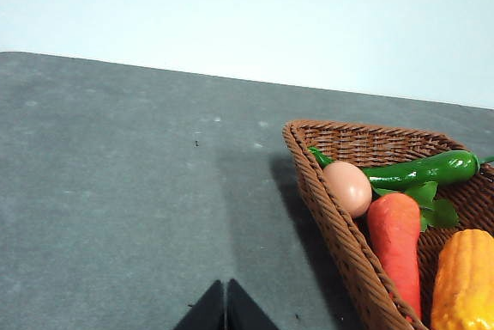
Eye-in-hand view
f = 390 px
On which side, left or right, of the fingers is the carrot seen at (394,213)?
Going by the photo, right.
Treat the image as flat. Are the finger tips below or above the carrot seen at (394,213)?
The finger tips appear below the carrot seen at (394,213) in the image.
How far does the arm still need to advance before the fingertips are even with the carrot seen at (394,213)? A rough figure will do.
18cm along the approach axis.
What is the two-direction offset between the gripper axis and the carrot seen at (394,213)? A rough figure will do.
Move 13cm to the right and 5cm down.
